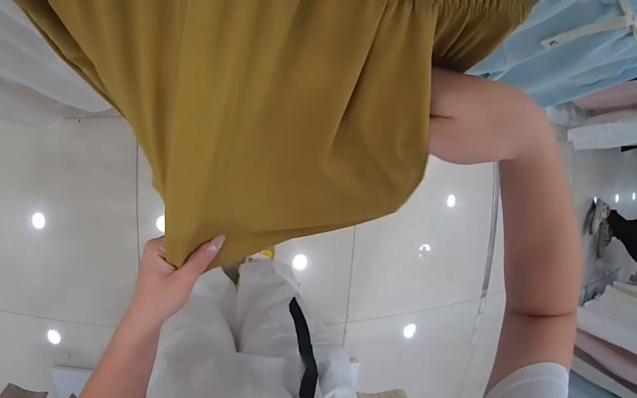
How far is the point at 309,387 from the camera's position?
1.532 ft

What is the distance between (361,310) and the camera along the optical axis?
1.374 meters

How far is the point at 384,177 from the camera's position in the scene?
23.2cm

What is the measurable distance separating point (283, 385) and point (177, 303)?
0.809 feet

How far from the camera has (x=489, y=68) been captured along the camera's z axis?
0.512 m

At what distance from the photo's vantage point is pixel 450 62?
0.681ft

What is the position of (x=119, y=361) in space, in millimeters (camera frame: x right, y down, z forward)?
(-188, 170, 281)

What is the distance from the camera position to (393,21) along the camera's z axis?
14.5 centimetres

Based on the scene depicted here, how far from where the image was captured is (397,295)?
1.395m

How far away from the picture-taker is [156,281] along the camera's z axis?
291 millimetres

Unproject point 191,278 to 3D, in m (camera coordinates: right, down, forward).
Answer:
(-0.115, 0.076, 0.303)

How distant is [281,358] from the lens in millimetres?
524

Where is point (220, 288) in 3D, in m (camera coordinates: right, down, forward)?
(-0.272, 0.260, 0.952)
